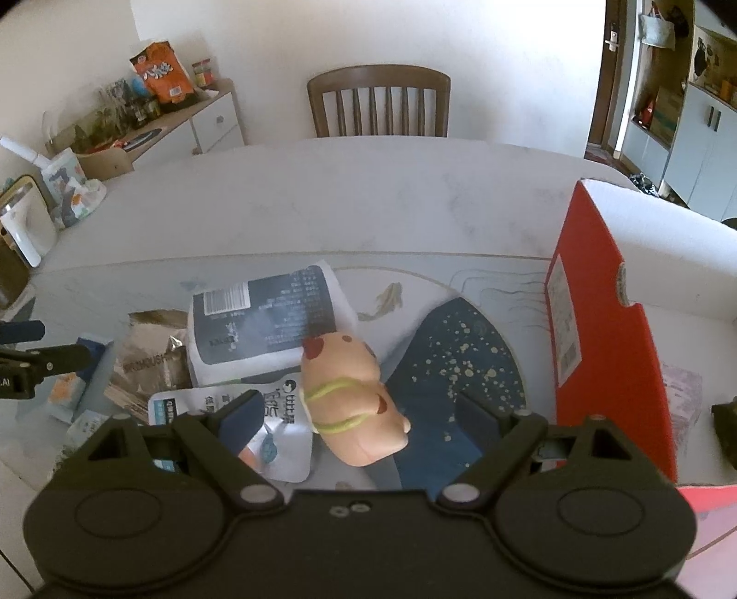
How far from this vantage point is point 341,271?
307 millimetres

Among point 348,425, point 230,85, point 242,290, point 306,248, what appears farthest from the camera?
point 230,85

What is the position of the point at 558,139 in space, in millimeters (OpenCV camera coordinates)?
(717, -643, 982)

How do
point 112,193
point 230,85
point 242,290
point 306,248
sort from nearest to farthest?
point 242,290, point 306,248, point 112,193, point 230,85

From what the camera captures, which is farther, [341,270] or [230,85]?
[230,85]

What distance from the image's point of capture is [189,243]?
0.363 metres

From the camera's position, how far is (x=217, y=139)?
0.940 metres

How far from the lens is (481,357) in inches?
9.33

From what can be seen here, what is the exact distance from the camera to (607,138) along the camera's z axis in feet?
6.966

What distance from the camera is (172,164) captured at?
1.821 feet

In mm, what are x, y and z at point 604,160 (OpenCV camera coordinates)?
(1954, -1246, 2037)

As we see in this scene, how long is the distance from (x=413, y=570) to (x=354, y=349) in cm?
14.4

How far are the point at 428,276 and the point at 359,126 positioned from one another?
0.971 meters

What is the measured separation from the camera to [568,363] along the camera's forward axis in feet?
0.642

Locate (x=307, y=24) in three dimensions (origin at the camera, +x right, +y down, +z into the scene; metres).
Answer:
(-0.170, -0.923, 0.787)

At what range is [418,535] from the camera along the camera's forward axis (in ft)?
0.150

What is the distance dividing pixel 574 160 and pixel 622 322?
18.18 inches

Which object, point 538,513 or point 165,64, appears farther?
point 165,64

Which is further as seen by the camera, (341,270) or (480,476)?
(341,270)

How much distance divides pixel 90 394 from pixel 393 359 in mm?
277

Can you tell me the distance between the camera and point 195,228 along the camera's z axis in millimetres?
383

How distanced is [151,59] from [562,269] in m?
1.170

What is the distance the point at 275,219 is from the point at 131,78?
105.7 cm
